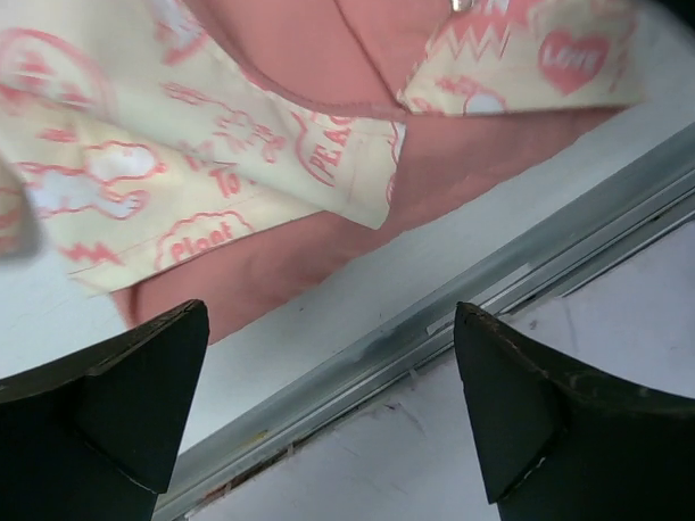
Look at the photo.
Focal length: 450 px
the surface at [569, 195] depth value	25 centimetres
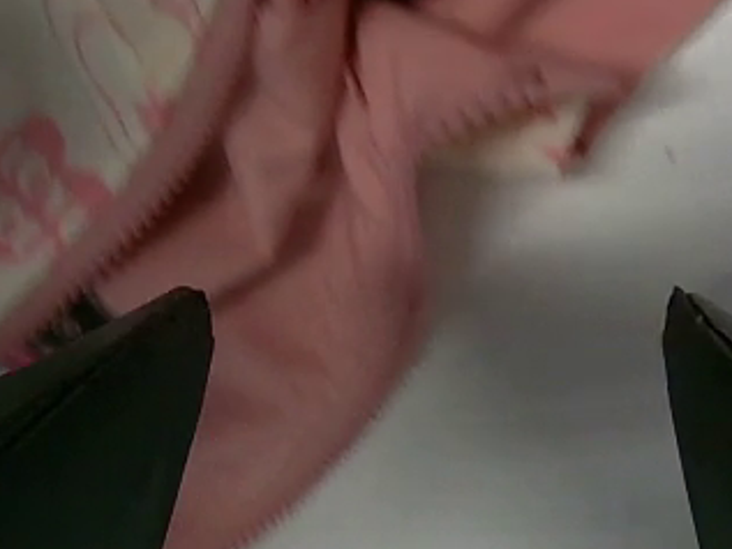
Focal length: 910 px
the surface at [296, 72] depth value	18 centimetres
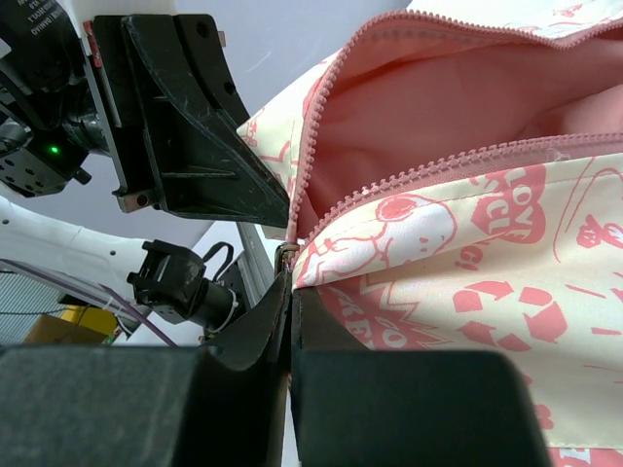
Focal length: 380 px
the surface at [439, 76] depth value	18 centimetres
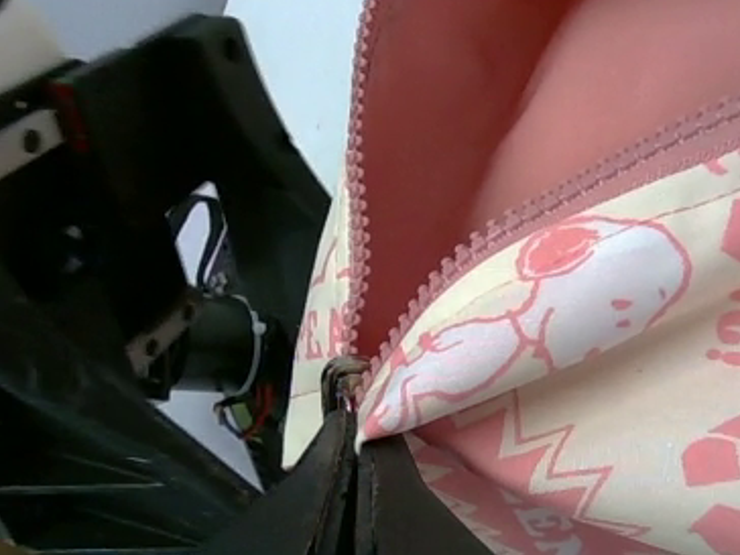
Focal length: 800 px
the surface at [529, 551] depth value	13 centimetres
